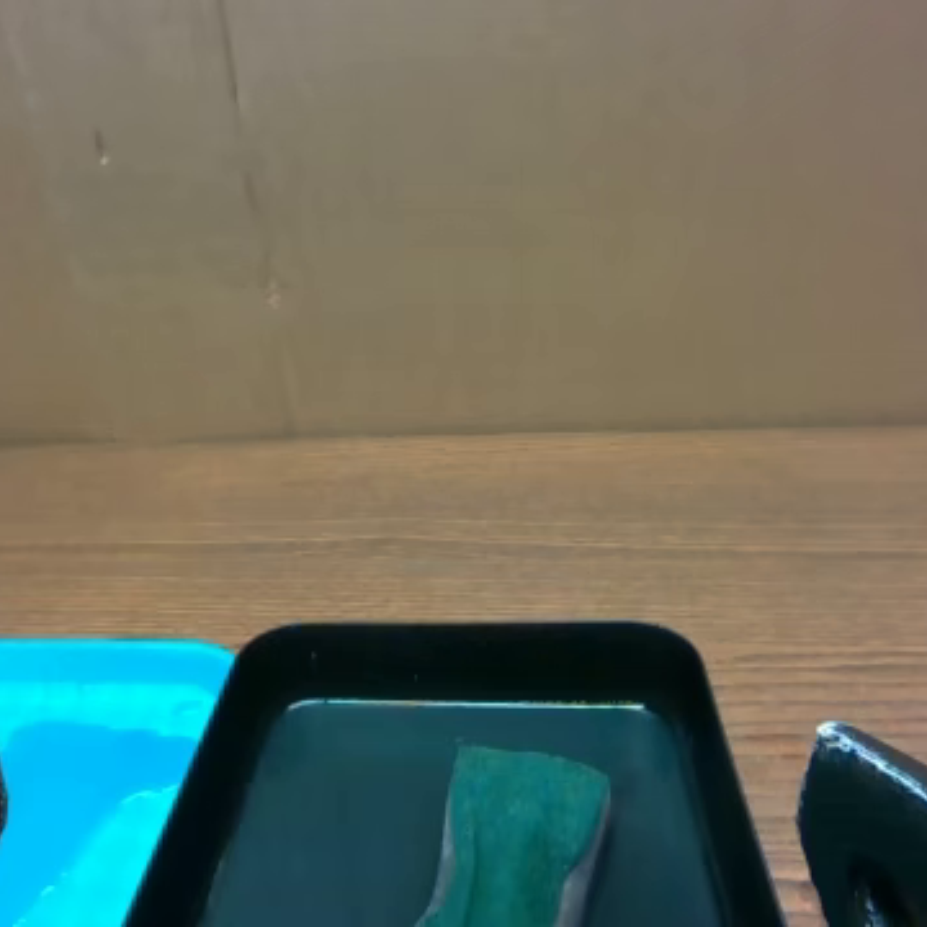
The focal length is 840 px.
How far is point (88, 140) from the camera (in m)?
0.562
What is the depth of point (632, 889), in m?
0.279
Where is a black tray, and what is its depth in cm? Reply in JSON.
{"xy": [297, 845], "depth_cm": 30.7}
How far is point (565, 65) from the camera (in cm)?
50.7
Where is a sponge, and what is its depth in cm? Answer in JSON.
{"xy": [526, 809], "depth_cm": 27.4}
